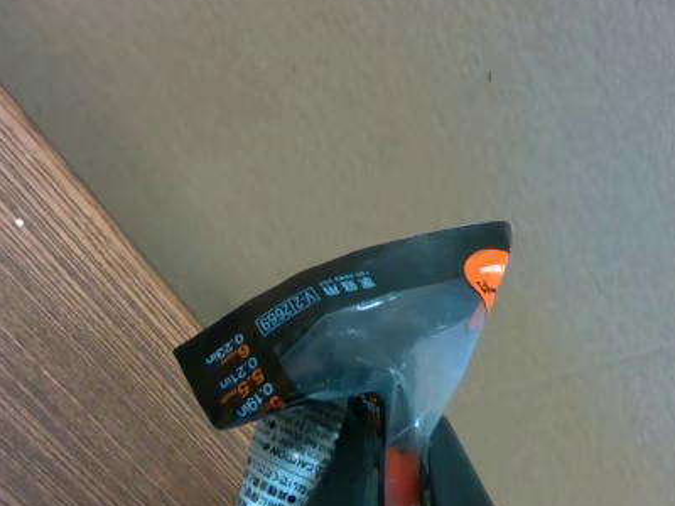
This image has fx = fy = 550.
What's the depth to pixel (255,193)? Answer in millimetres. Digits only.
249
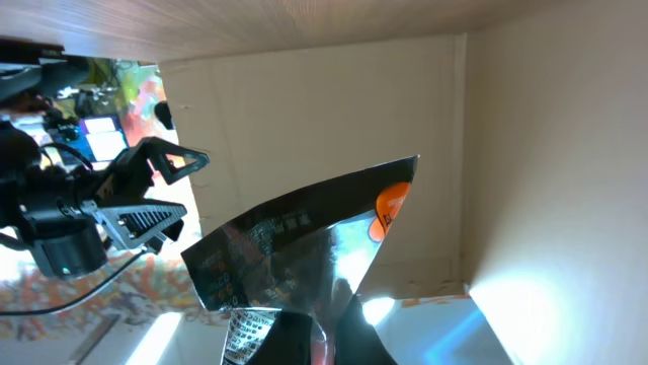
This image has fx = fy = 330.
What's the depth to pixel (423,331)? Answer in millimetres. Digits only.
2455
